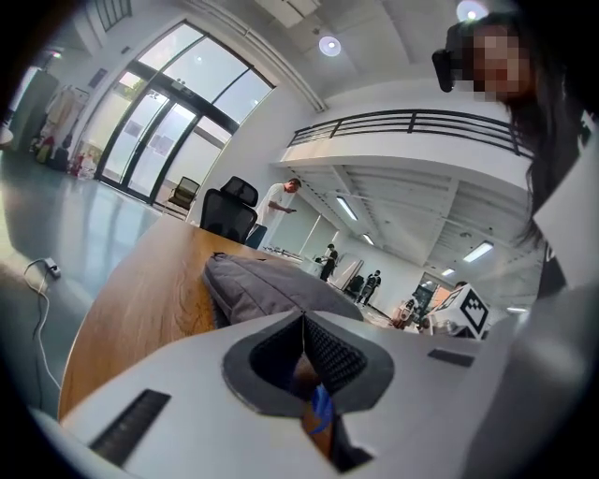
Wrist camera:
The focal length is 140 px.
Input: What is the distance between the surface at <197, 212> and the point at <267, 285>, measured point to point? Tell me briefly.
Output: I get 12.0 feet.
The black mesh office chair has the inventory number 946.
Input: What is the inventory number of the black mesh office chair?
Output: The black mesh office chair's inventory number is 946.
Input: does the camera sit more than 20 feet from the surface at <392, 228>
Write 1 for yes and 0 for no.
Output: 0
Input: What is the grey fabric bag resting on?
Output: The grey fabric bag is on the wooden table.
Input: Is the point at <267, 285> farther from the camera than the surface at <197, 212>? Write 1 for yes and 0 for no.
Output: 0
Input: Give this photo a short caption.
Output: Gripper's view of a bright open workspace
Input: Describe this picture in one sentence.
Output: A fisheye view from a gripper shows a wooden table with a grey fabric bag on it, in a bright, high-ceilinged room with several people, a black office chair and tall glass doors.
